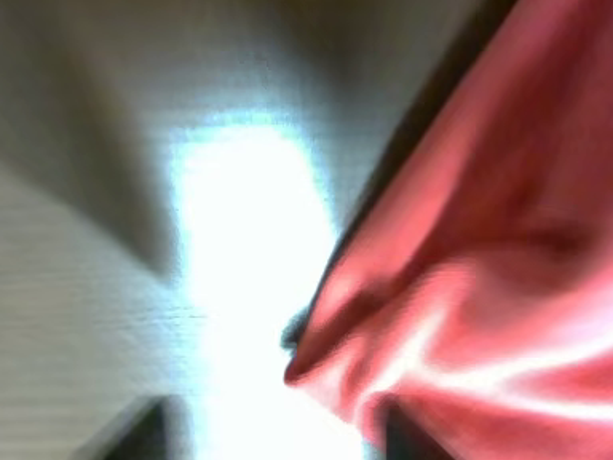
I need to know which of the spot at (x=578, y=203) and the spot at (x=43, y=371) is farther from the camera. the spot at (x=43, y=371)
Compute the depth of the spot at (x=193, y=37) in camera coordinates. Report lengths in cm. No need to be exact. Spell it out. eight centimetres
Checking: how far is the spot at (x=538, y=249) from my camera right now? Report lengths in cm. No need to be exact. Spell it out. ten centimetres
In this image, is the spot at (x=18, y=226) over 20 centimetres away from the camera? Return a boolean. false
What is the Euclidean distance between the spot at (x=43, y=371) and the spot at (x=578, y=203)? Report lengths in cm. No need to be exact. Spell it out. twelve centimetres
